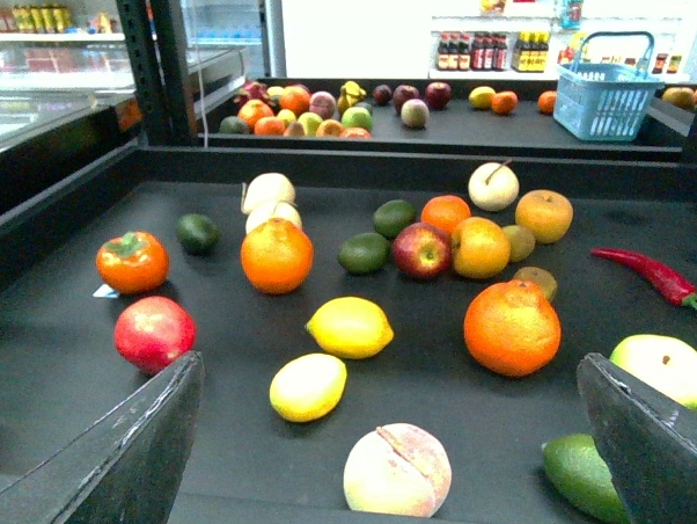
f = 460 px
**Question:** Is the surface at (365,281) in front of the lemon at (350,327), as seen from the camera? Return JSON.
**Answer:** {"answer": false}

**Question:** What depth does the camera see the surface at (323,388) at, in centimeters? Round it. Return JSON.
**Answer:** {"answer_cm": 44}

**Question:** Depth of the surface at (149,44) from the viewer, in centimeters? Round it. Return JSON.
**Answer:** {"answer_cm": 99}

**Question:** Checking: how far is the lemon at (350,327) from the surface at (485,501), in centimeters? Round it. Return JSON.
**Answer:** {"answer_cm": 21}

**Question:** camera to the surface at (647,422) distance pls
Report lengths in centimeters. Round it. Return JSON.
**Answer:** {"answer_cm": 8}

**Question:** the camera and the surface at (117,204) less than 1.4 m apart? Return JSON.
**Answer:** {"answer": true}

